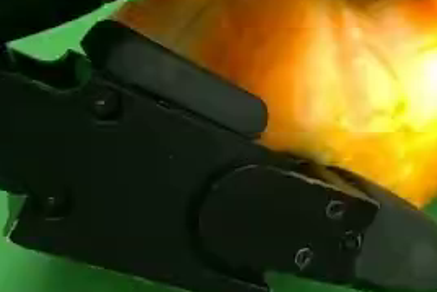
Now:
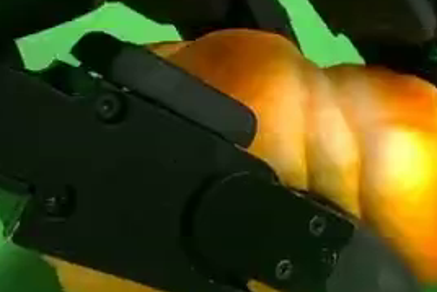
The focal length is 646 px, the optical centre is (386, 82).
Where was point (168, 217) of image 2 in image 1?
on the gripper
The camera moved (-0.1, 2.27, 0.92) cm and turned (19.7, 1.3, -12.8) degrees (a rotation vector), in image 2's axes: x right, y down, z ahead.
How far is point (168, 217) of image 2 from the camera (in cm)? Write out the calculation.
In image 1: it moves with the camera, so can't triangulate
Depth ≈ 8.3 cm
